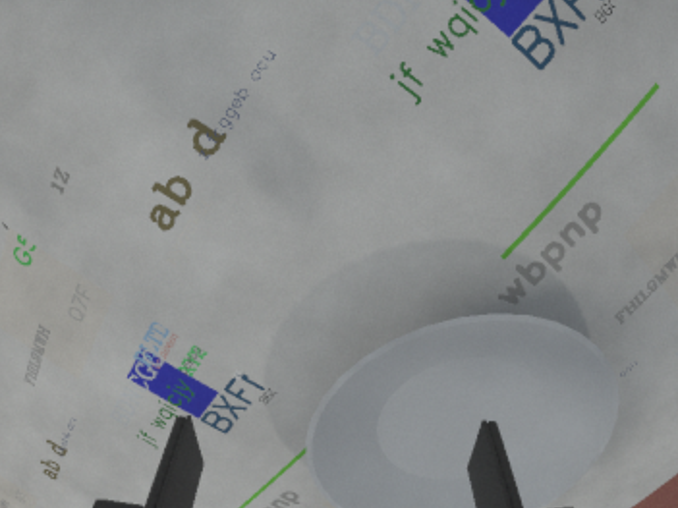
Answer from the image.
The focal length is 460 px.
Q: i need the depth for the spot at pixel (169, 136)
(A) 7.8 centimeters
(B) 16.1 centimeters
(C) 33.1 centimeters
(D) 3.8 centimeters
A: B
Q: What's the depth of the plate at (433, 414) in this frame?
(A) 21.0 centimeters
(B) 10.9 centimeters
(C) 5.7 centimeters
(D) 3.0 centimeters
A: A
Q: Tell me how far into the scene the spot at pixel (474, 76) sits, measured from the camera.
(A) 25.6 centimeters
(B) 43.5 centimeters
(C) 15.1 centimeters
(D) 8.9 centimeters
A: C
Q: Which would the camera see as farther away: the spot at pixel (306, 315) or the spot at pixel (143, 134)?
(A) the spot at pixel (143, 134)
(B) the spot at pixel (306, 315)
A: B
